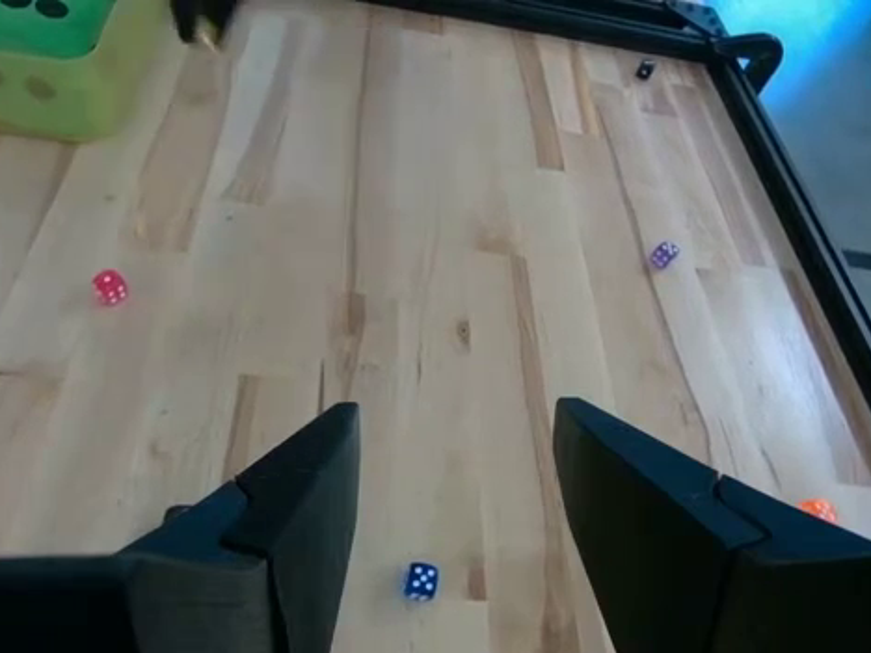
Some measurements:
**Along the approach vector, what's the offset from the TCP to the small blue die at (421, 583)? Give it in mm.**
Roughly 121 mm.

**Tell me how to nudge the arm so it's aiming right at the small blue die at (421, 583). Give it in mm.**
6 mm left, 148 mm down.

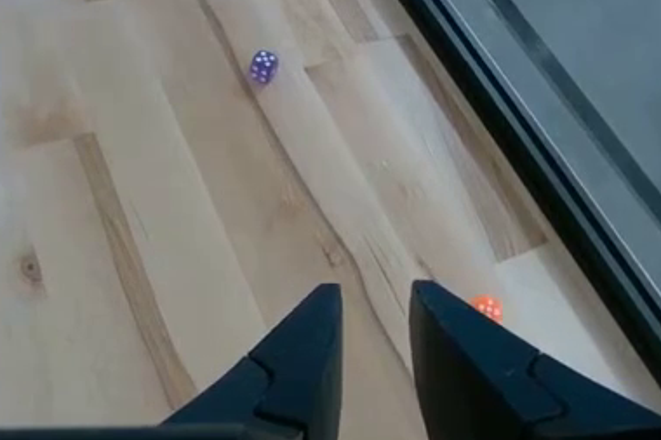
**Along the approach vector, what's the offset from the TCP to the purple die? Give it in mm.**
Roughly 252 mm.

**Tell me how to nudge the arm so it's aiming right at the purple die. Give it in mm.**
52 mm left, 24 mm up.

